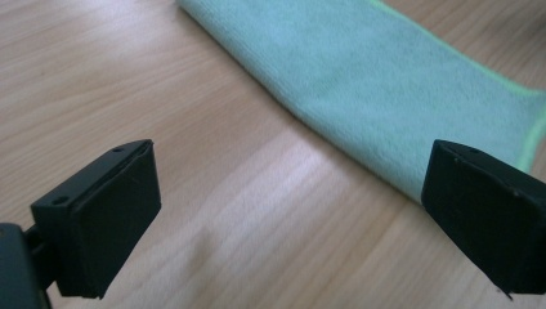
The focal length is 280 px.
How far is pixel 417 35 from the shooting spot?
20.0cm

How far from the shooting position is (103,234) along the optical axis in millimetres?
63

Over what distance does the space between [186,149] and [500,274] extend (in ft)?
0.455

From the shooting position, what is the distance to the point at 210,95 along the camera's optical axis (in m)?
0.173

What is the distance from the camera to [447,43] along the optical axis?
20.7cm

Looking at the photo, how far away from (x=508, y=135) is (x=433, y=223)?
76mm

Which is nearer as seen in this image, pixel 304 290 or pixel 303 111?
pixel 304 290

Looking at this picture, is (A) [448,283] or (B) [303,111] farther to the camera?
(B) [303,111]

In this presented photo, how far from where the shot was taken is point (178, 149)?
0.506 ft

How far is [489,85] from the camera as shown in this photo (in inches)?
7.23

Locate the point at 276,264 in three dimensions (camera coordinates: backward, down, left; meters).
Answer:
(-0.128, 0.050, -0.001)

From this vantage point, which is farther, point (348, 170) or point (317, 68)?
point (317, 68)

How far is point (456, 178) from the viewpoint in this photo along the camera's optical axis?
76 millimetres

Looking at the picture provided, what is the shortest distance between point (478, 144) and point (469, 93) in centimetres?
4.2

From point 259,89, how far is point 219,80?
27mm

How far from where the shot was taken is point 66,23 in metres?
0.199

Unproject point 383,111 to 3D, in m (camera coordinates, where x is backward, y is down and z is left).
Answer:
(-0.170, -0.027, -0.067)

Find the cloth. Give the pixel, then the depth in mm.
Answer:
(388, 84), 180 mm
